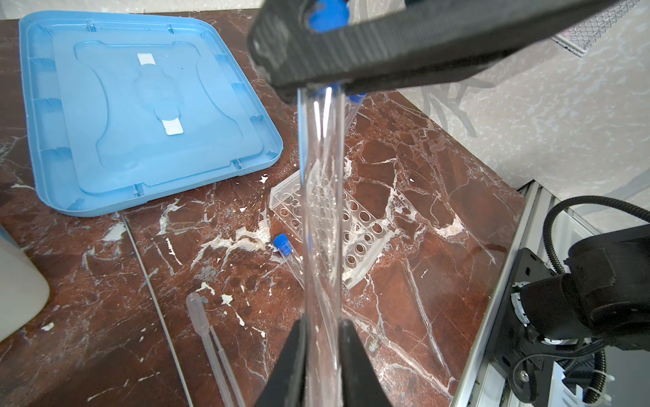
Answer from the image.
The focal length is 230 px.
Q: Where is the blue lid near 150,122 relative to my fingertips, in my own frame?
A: left by 22 centimetres, up by 4 centimetres, forward by 24 centimetres
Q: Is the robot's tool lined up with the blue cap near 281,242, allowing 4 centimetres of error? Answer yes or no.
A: no
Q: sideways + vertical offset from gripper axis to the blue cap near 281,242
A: left by 4 centimetres, down by 6 centimetres
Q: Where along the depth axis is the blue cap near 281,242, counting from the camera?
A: about 25 centimetres
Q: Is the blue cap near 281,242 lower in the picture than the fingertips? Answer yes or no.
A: no
